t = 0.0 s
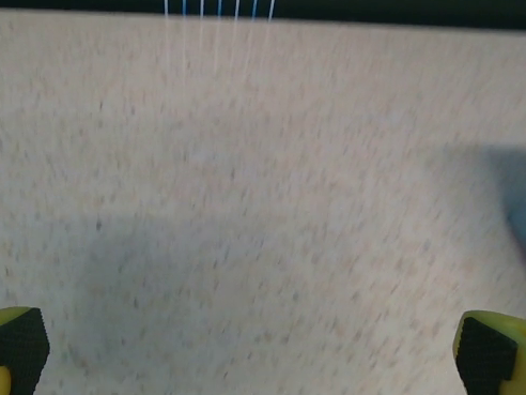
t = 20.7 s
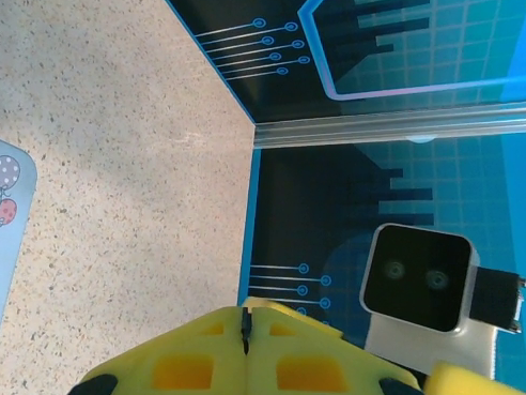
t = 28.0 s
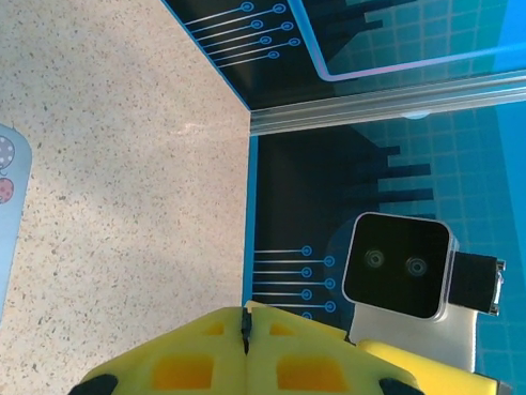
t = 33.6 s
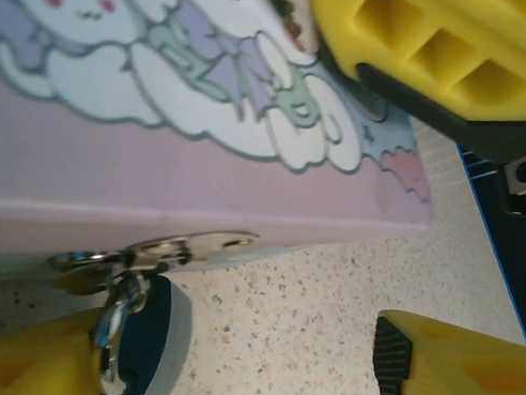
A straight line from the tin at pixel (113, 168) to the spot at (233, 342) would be 121 millimetres long.
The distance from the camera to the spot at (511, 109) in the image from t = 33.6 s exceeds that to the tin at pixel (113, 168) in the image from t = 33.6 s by 38 millimetres.
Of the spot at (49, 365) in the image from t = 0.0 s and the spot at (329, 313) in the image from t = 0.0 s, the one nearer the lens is the spot at (49, 365) in the image from t = 0.0 s.
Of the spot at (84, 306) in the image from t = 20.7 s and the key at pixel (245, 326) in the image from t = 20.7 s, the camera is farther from the spot at (84, 306) in the image from t = 20.7 s.
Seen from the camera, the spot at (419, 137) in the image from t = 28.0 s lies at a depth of 723 millimetres.
